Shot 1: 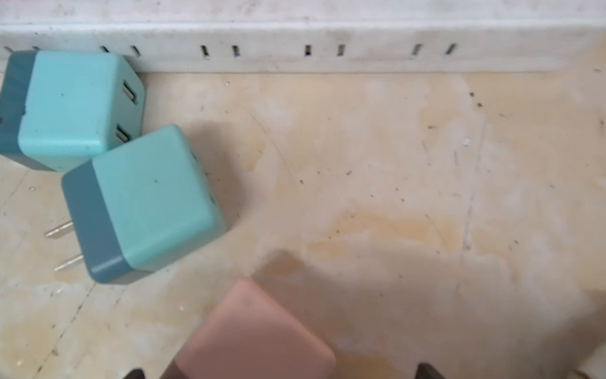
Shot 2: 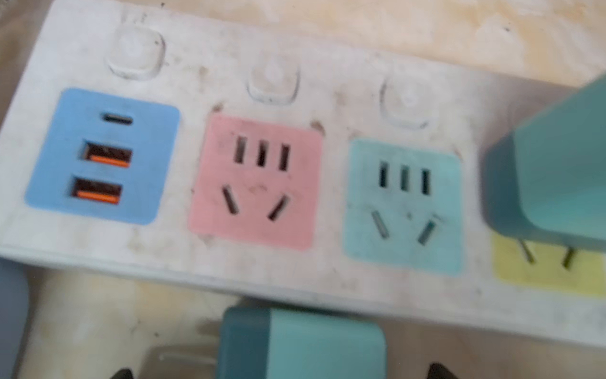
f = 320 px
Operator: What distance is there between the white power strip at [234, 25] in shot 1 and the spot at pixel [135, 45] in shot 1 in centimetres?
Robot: Estimated: 4.2 cm.
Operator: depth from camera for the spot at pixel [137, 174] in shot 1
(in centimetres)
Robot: 10.6 cm, roughly.
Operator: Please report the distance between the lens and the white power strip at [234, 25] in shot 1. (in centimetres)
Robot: 11.9 cm or so.
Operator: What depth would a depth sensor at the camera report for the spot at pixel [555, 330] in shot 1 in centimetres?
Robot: Close to 12.2 cm.
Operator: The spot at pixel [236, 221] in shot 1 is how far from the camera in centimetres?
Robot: 12.9 cm, roughly.
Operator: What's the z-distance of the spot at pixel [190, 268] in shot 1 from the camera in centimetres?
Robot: Maybe 12.4 cm.
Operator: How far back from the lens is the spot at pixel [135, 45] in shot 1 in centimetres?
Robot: The camera is 12.5 cm from the spot at pixel [135, 45] in shot 1.
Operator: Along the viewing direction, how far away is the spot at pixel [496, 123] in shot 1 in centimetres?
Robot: Estimated at 14.2 cm.
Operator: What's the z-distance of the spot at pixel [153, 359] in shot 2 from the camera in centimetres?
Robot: The camera is 9.6 cm from the spot at pixel [153, 359] in shot 2.
